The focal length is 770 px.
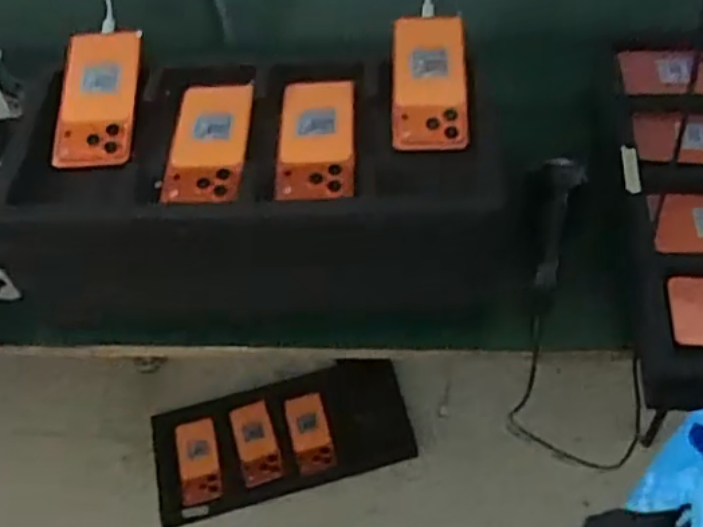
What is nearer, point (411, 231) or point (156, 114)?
point (411, 231)

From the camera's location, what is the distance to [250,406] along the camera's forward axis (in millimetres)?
1518

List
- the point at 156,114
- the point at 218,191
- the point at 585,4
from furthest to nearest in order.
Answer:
the point at 585,4 > the point at 156,114 > the point at 218,191

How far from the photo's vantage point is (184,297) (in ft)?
2.57

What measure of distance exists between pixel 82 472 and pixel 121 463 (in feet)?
0.26

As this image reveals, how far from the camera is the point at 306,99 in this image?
0.81 meters

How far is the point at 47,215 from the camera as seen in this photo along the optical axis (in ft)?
2.37

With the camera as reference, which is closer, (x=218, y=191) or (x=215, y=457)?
(x=218, y=191)

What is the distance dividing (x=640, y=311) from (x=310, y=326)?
33.5 cm

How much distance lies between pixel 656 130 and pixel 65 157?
2.065ft

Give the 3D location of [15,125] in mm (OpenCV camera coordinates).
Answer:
(-432, -180, 1028)

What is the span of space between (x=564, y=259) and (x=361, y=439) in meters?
0.80

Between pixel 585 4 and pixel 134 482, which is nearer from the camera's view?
pixel 585 4

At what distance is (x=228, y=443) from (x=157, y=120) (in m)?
0.82

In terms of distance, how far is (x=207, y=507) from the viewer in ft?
4.75

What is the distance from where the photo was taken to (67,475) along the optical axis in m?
1.55

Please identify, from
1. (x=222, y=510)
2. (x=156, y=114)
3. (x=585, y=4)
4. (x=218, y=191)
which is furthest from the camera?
(x=222, y=510)

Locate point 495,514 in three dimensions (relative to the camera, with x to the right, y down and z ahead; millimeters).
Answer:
(261, 452, 1387)

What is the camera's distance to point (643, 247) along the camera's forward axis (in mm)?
774

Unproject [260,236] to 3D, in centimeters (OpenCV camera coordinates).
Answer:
(-8.5, -2.6, 73.6)

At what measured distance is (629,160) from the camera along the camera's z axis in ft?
2.66

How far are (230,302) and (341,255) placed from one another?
0.12 meters

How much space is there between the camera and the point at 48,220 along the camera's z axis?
72.9 cm
